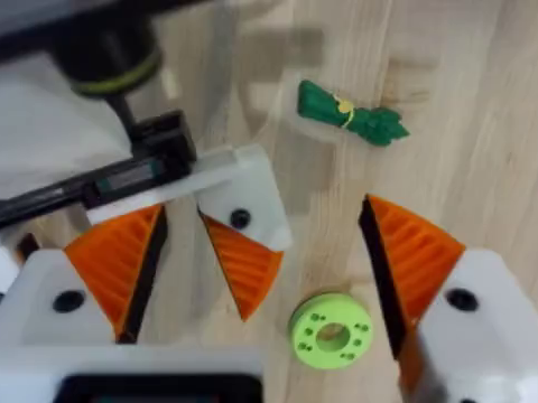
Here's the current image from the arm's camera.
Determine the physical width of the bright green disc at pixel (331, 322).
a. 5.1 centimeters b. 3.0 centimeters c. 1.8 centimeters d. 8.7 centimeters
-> d
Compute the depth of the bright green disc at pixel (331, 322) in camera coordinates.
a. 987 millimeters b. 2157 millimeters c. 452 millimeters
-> c
